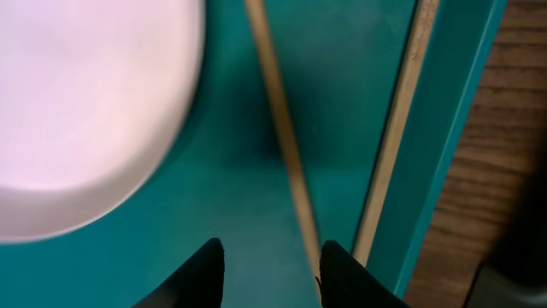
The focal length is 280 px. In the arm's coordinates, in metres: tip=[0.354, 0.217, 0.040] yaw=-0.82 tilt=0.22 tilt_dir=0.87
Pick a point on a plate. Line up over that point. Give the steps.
Plate: at (101, 56)
Going straight down, the gripper lands at: (273, 208)
Gap right in the image ≈ -0.072 m
Gap up in the image ≈ 0.069 m
Image right, in the arm's axes = (cos(yaw), sin(yaw)) = (cos(-0.82), sin(-0.82)) = (0.682, -0.731)
Image up, in the arm's axes = (-sin(yaw), cos(yaw)) = (0.731, 0.682)
Move = gap right × image right + gap up × image up = -0.072 × (0.682, -0.731) + 0.069 × (0.731, 0.682) = (0.001, 0.100) m
Goal = tip + move = (0.354, 0.217) + (0.001, 0.100) = (0.355, 0.317) m
Length of the move = √(0.001² + 0.100²) = 0.100 m
Already lined up (within 0.02 m)? 0.100 ≥ 0.02, so no
